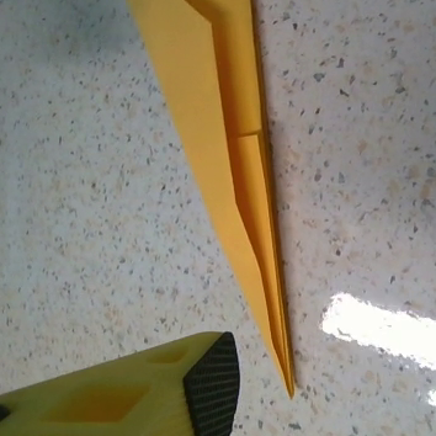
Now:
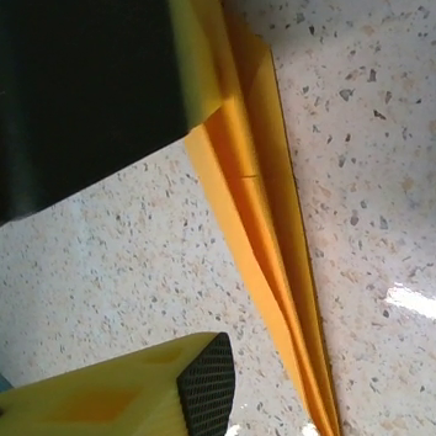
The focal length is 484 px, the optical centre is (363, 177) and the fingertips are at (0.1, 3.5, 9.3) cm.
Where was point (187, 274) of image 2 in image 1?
[159, 233]
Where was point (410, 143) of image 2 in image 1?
[367, 115]
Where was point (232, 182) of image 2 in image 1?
[230, 138]
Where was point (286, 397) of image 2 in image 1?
[245, 336]
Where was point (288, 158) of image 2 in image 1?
[266, 127]
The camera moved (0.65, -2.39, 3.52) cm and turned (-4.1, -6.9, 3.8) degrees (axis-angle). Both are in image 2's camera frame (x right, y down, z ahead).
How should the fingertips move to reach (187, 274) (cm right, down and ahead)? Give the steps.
Same point in image 1: (159, 233)
Lens distortion: small
Without the rotation = (159, 233) rotated by (4.1, 6.9, -3.8) degrees = (228, 207)
Shift in y = 207 - 274 = -67 px
Pixels from centre = 207 - 177 = 30 px
Depth = (focal length * move down - pixels from centre * move ahead) / shift = (484 * (-2.39) - 30 * 3.52) / (-67) = (-1156.76 - 105.6) / (-67) = -1262.36 / (-67) = 18.8 cm
Right of the camera = (x - centre x) * depth / focal length = (187 - 363) * 18.8 / 484 = -6.8 cm
Down from the camera = (y - centre y) * depth / focal length = (274 - 177) * 18.8 / 484 = 3.8 cm
From the fingertips = (right, down, depth) - fingertips = (-6.8, 3.8, 18.8) - (0.1, 3.5, 9.3) = (-6.9, 0.3, 9.5) cm
Is that point where the fingertips would close? no
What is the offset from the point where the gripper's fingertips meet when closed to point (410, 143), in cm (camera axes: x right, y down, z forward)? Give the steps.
Same point in image 1: (367, 115)
Lens distortion: small
Without the rotation = (367, 115) rotated by (4.1, 6.9, -3.8) degrees = (421, 77)
Shift in y = 77 - 143 = -66 px
Pixels from centre = 77 - 177 = -100 px
Depth = (focal length * move down - pixels from centre * move ahead) / shift = (484 * (-2.39) - (-100) * 3.52) / (-66) = (-1156.76 - (-352)) / (-66) = -804.76 / (-66) = 12.2 cm
Right of the camera = (x - centre x) * depth / focal length = (410 - 363) * 12.2 / 484 = 1.2 cm
Down from the camera = (y - centre y) * depth / focal length = (143 - 177) * 12.2 / 484 = -0.9 cm
From the fingertips = (right, down, depth) - fingertips = (1.2, -0.9, 12.2) - (0.1, 3.5, 9.3) = (1.1, -4.4, 2.9) cm
Is that point where the fingertips would close? no
